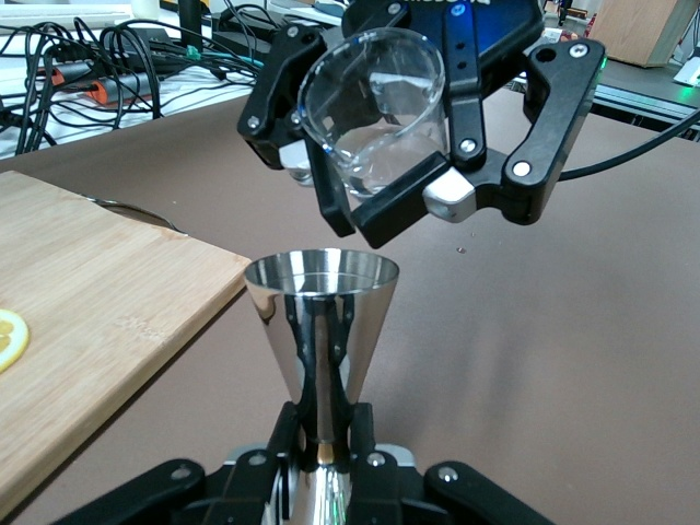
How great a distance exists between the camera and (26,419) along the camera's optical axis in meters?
0.193

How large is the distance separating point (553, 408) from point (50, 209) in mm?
395

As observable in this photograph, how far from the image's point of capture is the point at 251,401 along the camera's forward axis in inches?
9.47

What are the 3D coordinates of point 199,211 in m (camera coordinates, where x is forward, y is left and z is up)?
(0.392, 0.143, 0.051)

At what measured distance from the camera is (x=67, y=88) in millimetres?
563

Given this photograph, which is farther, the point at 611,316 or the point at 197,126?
the point at 197,126

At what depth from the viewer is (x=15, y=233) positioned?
0.298m

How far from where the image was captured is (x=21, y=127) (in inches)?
17.32

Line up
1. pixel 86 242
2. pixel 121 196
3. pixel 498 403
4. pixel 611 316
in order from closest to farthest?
pixel 498 403 < pixel 86 242 < pixel 611 316 < pixel 121 196

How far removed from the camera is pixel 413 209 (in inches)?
6.27

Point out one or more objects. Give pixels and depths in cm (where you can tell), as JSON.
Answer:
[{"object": "small clear glass tumbler", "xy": [376, 108]}, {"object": "silver jigger", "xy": [321, 318], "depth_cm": 11.6}]

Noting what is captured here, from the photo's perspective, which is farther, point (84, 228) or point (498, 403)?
point (84, 228)

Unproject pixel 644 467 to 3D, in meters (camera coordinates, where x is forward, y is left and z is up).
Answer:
(0.247, -0.171, -0.118)

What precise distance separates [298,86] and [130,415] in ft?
0.614

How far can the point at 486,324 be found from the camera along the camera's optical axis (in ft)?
1.080

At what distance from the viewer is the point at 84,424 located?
201 mm

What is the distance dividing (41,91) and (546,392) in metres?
0.653
